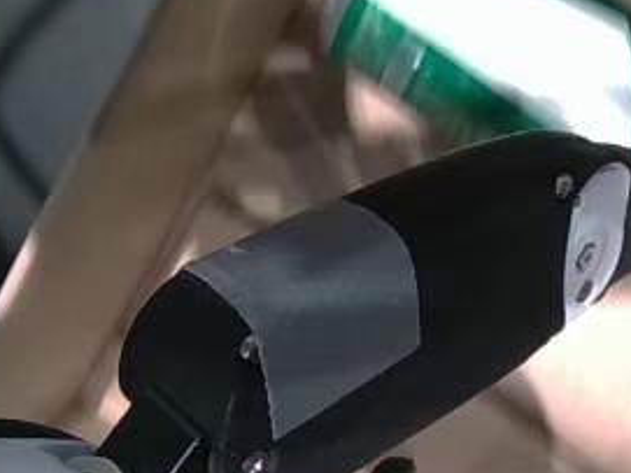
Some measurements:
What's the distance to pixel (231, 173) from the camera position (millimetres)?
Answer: 296
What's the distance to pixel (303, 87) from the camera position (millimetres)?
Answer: 284
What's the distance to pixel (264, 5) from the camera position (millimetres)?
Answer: 253
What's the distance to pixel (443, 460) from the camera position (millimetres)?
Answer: 290
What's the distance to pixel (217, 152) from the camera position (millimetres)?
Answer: 293
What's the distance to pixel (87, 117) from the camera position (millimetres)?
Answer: 302
